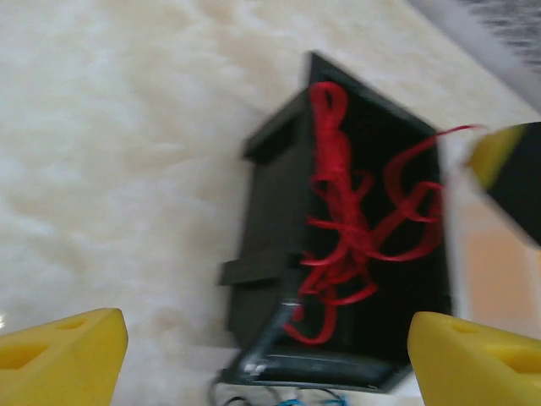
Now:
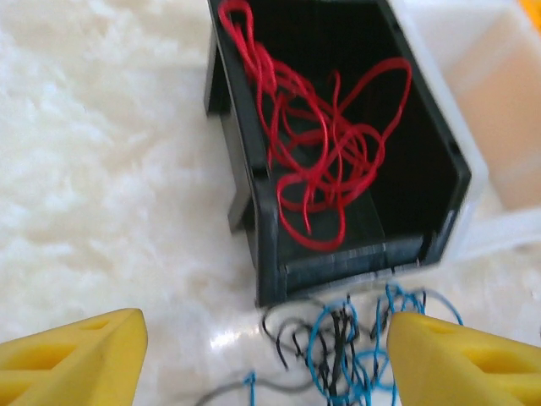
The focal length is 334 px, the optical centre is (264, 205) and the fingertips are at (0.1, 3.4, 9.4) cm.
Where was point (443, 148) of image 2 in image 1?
[436, 297]
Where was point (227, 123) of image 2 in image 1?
[260, 175]
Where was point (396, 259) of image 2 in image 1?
[359, 377]
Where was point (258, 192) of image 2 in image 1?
[284, 278]
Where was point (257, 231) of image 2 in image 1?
[266, 311]
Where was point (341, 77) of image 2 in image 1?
[371, 180]
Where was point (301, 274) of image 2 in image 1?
[276, 362]
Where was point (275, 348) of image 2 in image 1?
out of view
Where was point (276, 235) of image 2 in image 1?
[282, 325]
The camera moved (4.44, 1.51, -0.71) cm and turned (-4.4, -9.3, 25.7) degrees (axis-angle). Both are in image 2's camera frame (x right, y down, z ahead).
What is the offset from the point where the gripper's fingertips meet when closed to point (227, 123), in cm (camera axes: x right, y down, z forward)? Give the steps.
In image 1: (260, 175)
Lens distortion: small
With the camera's turn undone = (260, 175) rotated by (4.4, 9.3, -25.7) degrees = (294, 142)
Shift in x = 294 - 227 = 67 px
Pixels from centre = 294 - 264 = 30 px
Depth = (focal length * move right - pixels from centre * move ahead) / shift = (334 * 4.44 - 30 * (-0.71)) / 67 = (1482.96 - (-21.3)) / 67 = 1504.26 / 67 = 22.5 cm
Right of the camera = (x - centre x) * depth / focal length = (227 - 264) * 22.5 / 334 = -2.5 cm
Down from the camera = (y - centre y) * depth / focal length = (123 - 205) * 22.5 / 334 = -5.5 cm
From the fingertips = (right, down, depth) - fingertips = (-2.5, -5.5, 22.5) - (0.1, 3.4, 9.4) = (-2.6, -8.9, 13.1) cm
If I closed now, would that point be between the fingertips? no
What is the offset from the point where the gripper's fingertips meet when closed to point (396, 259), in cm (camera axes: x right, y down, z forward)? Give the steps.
In image 1: (359, 377)
Lens distortion: small
With the camera's turn undone = (359, 377) rotated by (4.4, 9.3, -25.7) degrees = (480, 286)
Shift in x = 480 - 396 = 84 px
Pixels from centre = 480 - 264 = 216 px
Depth = (focal length * move right - pixels from centre * move ahead) / shift = (334 * 4.44 - 216 * (-0.71)) / 84 = (1482.96 - (-153.36)) / 84 = 1636.32 / 84 = 19.5 cm
Right of the camera = (x - centre x) * depth / focal length = (396 - 264) * 19.5 / 334 = 7.7 cm
Down from the camera = (y - centre y) * depth / focal length = (259 - 205) * 19.5 / 334 = 3.2 cm
From the fingertips = (right, down, depth) - fingertips = (7.7, 3.2, 19.5) - (0.1, 3.4, 9.4) = (7.6, -0.2, 10.1) cm
If I closed now, would that point be between the fingertips? no
